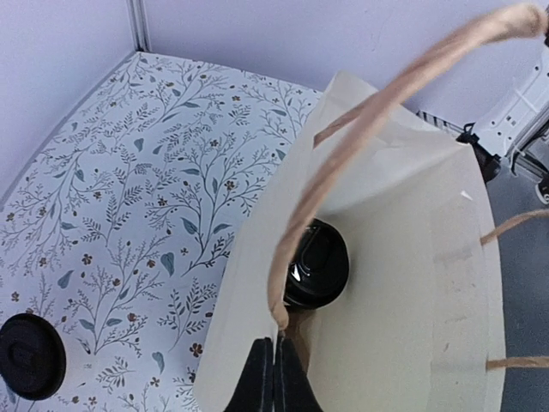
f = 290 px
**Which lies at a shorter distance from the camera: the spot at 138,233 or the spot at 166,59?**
The nearer one is the spot at 138,233.

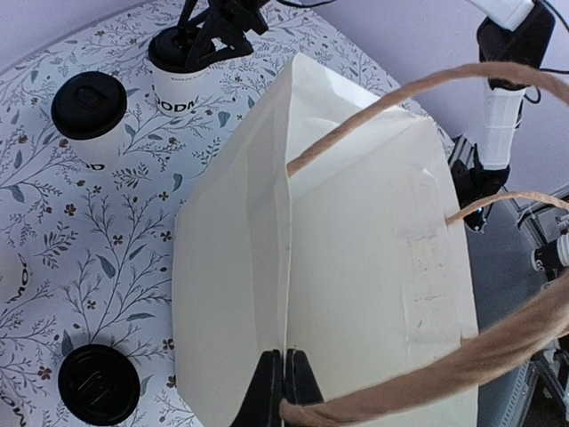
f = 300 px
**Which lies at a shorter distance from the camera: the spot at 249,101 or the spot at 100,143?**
The nearer one is the spot at 100,143.

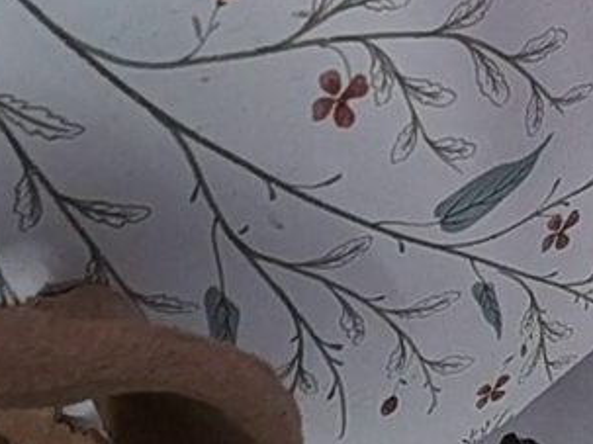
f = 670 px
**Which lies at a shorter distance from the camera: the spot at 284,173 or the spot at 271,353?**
The nearer one is the spot at 284,173.

